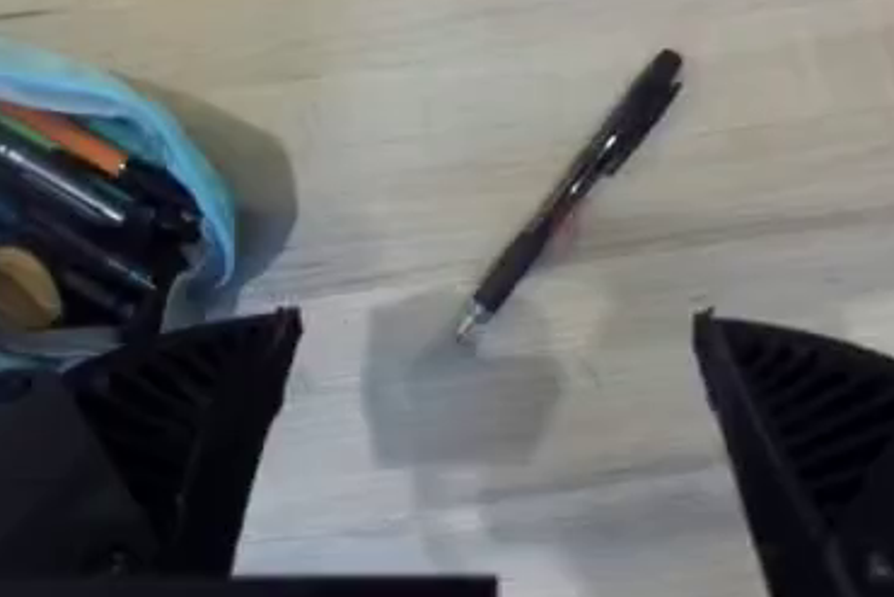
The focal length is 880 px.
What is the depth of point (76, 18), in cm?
37.4
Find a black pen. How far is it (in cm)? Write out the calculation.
Pixel: (639, 109)
Opposite edges: (459, 340), (681, 56)
Size in pixels = sqrt((681 - 459)^2 + (340 - 56)^2) = 360 px
Physical size: about 14.3 cm
Distance = focal length * physical size / size in pixels = 880 * 14.3 / 360 = 35.0 cm
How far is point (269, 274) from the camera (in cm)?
36.2
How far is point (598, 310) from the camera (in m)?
0.355
